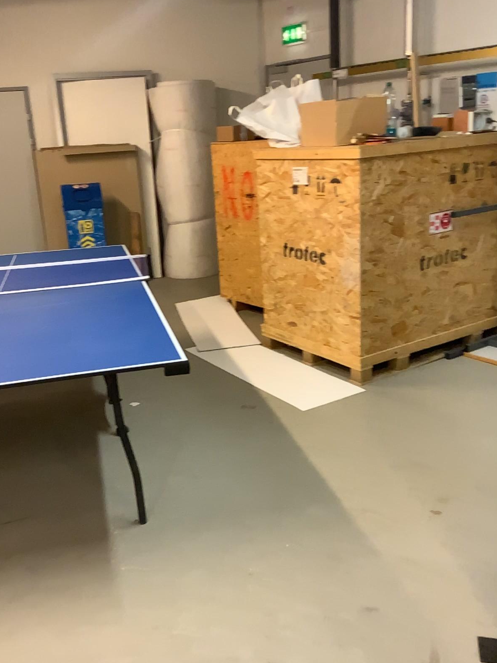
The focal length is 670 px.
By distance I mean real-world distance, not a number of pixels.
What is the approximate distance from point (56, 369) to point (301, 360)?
2.38 metres

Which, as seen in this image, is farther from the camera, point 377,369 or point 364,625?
point 377,369

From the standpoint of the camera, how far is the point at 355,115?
3.77 metres

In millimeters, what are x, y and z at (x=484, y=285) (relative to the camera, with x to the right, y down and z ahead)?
(1591, -314, 4548)

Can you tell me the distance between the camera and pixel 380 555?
244 cm

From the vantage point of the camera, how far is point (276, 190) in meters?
4.35

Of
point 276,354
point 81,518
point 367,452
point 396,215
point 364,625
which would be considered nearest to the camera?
point 364,625

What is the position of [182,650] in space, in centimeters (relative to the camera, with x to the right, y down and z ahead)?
(-20, 97, 205)

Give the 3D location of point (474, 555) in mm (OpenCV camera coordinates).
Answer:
(801, 793, 2410)

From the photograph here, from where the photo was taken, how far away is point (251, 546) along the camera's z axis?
100 inches

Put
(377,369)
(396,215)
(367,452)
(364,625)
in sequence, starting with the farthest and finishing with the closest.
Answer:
(377,369)
(396,215)
(367,452)
(364,625)

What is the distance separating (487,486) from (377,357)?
53.1 inches

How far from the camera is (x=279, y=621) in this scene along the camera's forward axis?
2147 millimetres

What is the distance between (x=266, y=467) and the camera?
311 centimetres

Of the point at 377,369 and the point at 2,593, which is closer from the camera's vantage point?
the point at 2,593

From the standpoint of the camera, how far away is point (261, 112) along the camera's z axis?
4.30 m

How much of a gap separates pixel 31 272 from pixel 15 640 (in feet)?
6.86

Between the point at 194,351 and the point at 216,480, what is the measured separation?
1.78 metres

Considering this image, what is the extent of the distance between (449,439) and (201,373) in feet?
5.44

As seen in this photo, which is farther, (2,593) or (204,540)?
(204,540)

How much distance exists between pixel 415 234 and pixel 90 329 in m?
2.19

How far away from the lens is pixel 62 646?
208 centimetres

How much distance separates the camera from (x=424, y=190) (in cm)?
402
